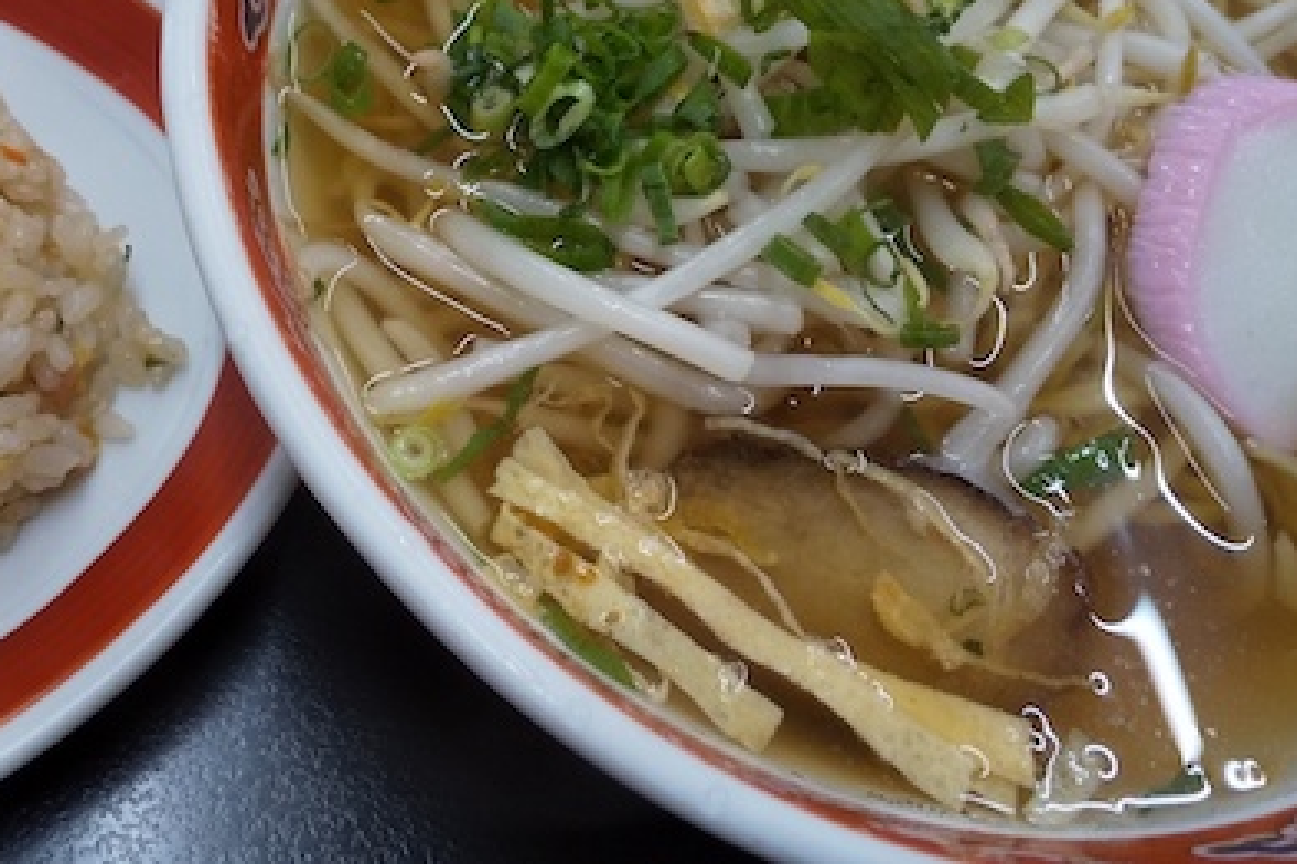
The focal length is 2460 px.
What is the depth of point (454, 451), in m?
0.306
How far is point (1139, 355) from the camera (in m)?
0.319
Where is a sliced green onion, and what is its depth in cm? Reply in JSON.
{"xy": [1086, 465], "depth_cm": 31.3}
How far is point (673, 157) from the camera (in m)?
0.309
